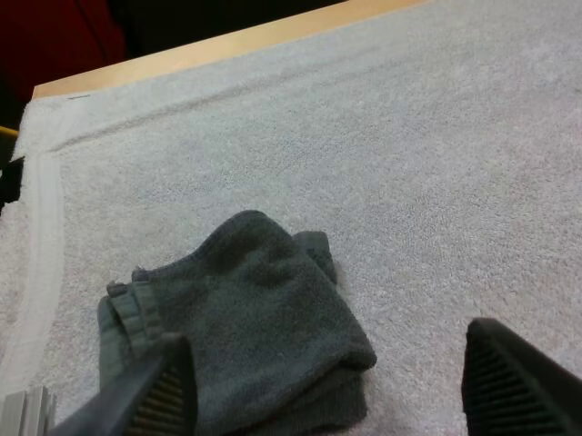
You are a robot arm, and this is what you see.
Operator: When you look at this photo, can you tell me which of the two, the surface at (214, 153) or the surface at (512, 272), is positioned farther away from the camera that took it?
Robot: Of the surface at (214, 153) and the surface at (512, 272), the one sitting further away is the surface at (214, 153).
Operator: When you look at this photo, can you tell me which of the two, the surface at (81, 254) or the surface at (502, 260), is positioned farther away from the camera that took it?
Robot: Of the surface at (81, 254) and the surface at (502, 260), the one sitting further away is the surface at (81, 254).
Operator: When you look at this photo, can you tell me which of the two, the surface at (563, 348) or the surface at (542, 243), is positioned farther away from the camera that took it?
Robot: Of the surface at (563, 348) and the surface at (542, 243), the one sitting further away is the surface at (542, 243).
